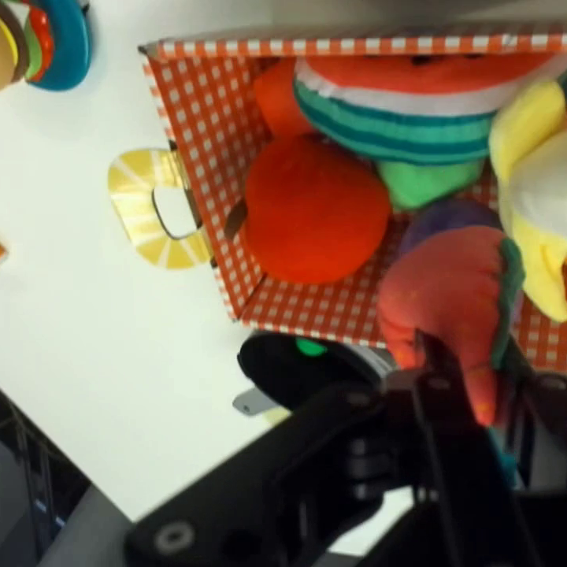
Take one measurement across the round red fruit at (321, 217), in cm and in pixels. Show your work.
Real size ≈ 7.5 cm
Opposite edges: (245, 191), (382, 239)
Size in the image = sqrt((382 - 245)^2 + (239 - 191)^2) = 145 px
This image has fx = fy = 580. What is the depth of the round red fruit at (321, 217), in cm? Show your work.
Depth = focal length * real size / size in the image = 580 * 7.5 / 145 = 30.0 cm
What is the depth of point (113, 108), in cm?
42.2
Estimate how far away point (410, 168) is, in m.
0.298
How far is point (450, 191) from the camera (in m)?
0.311
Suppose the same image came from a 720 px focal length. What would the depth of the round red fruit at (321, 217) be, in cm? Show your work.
Depth = focal length * real size / size in the image = 720 * 7.5 / 145 = 37.2 cm
